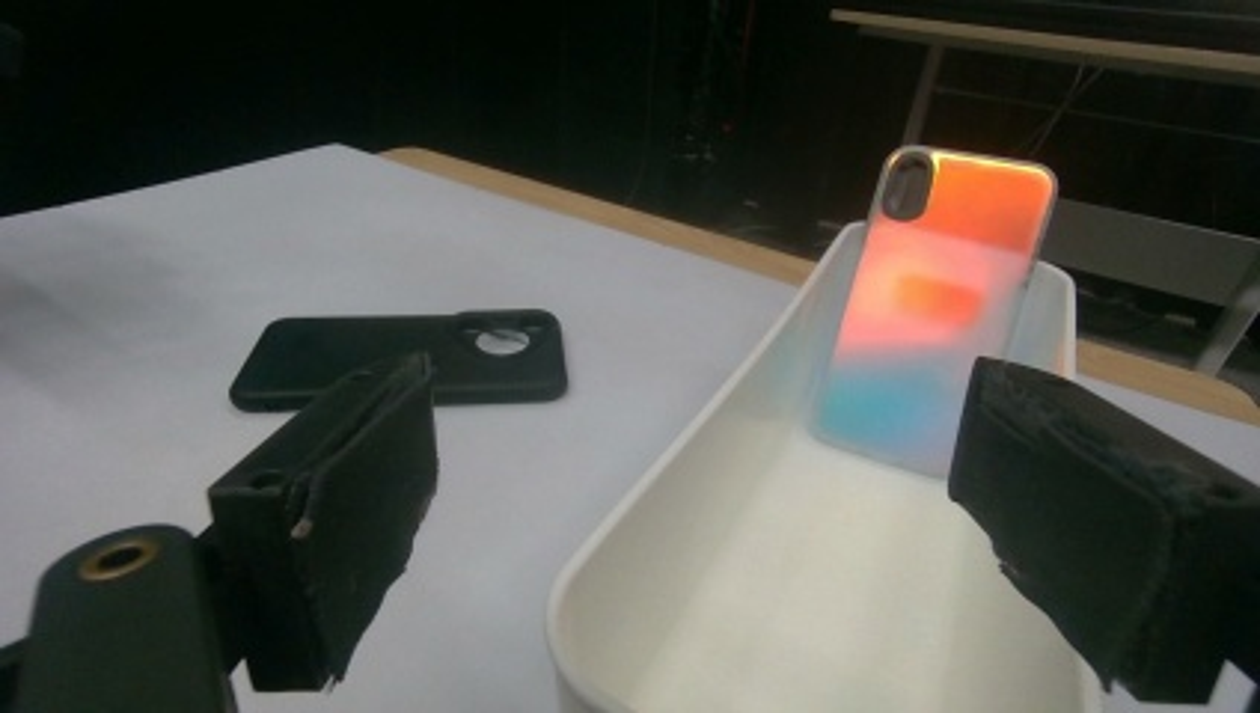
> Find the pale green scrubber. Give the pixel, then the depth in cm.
I don't see a pale green scrubber.
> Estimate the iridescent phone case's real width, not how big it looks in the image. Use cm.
About 7.3cm across.
